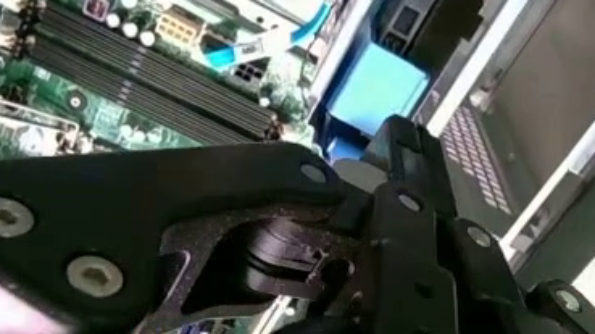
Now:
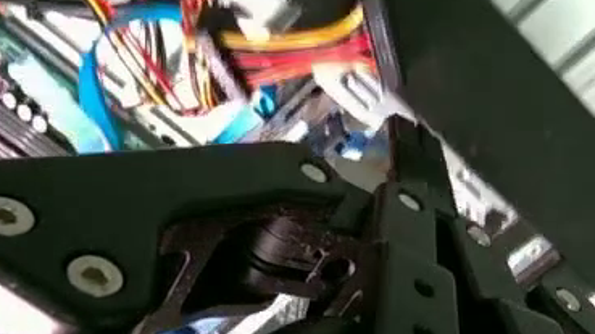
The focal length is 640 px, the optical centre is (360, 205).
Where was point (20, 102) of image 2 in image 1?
[124, 20]
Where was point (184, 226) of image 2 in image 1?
on the gripper
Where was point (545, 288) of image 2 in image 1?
on the gripper
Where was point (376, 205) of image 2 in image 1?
on the gripper
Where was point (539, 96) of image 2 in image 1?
out of view
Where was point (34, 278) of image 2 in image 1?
on the gripper
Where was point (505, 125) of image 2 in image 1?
out of view
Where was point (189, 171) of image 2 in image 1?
on the gripper
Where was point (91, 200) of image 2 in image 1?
on the gripper
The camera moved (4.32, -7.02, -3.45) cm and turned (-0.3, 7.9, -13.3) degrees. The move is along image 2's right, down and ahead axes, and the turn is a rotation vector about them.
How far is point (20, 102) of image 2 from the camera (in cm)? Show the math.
Same point in image 1: (124, 20)
Lens distortion: small
Corrected for the turn = (124, 20) rotated by (0.3, -7.9, 13.3) degrees = (72, -57)
Disparity in y = -57 - 102 = -159 px
Pixels from centre = -57 - 205 = -262 px
Depth = (focal length * move down - pixels from centre * move ahead) / disparity = (640 * (-7.02) - (-262) * (-3.45)) / (-159) = (-4492.8 - 903.9) / (-159) = -5396.7 / (-159) = 33.9 cm
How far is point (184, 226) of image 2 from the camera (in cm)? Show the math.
Same point in image 1: it moves with the camera, so can't triangulate
Depth by eye ≈ 9.2 cm
